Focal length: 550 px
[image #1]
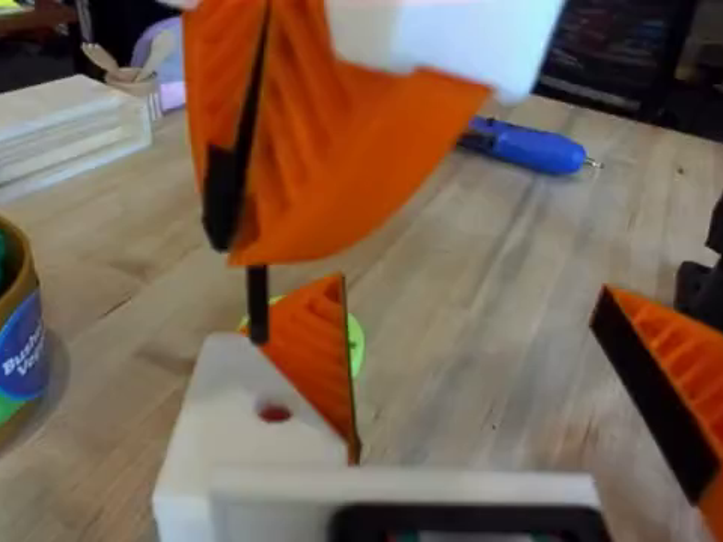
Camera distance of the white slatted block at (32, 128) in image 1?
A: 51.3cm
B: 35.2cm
A
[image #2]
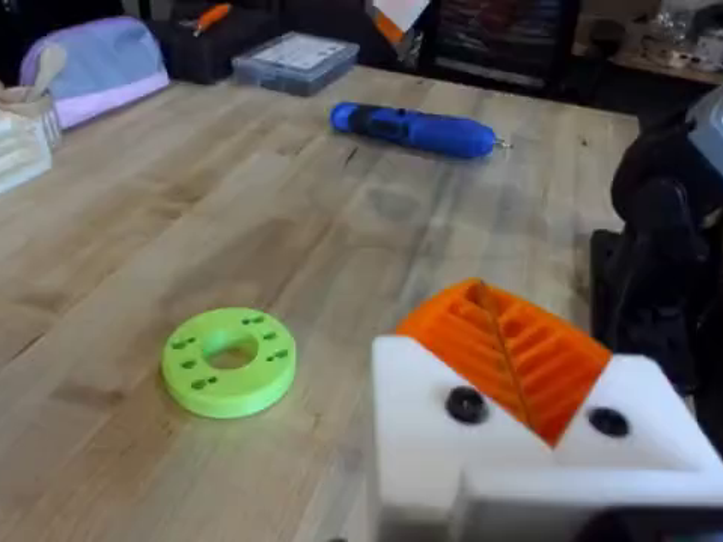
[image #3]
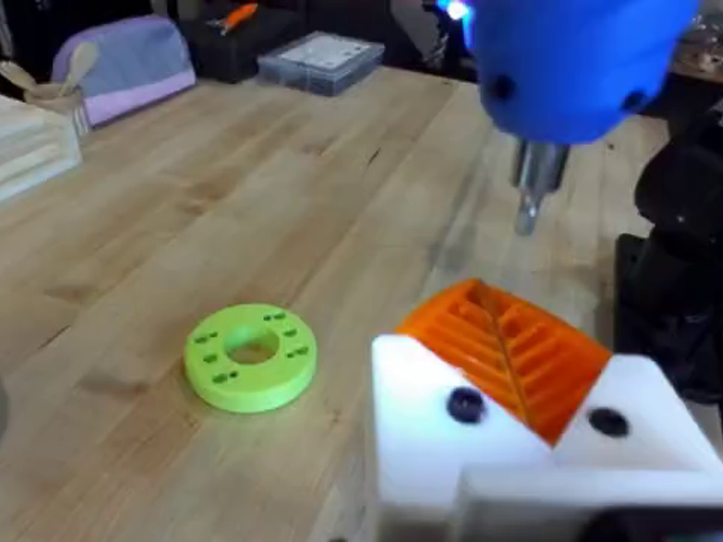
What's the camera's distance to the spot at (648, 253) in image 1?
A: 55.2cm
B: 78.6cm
A
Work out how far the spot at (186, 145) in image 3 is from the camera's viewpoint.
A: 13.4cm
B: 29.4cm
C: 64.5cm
C
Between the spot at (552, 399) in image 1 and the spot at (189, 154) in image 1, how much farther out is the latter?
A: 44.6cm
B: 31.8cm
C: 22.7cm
C
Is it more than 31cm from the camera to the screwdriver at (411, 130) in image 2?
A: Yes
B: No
A
